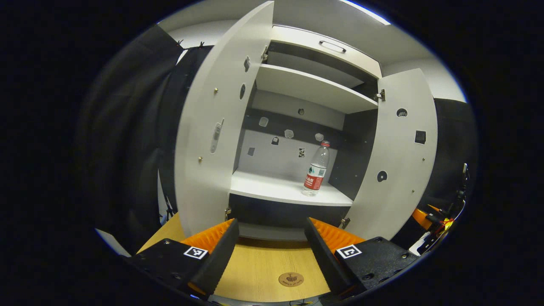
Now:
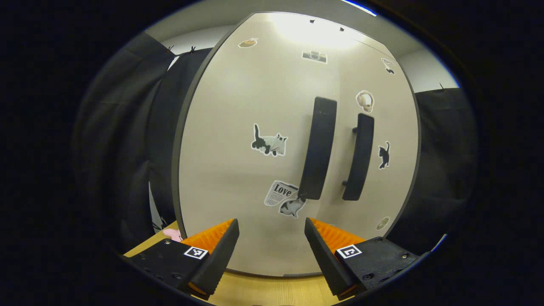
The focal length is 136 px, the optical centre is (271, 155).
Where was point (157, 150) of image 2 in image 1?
[167, 139]
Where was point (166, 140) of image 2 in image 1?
[176, 130]
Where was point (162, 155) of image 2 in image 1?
[172, 143]
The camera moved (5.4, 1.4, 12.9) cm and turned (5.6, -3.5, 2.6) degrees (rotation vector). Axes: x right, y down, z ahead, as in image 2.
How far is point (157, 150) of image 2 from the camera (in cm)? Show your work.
Match in image 1: (167, 139)
Lens distortion: too large to triangulate
Depth by eye ~ 62.1 cm
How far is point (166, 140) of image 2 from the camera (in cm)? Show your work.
Match in image 1: (176, 130)
Lens distortion: too large to triangulate
Depth by eye ~ 65.3 cm
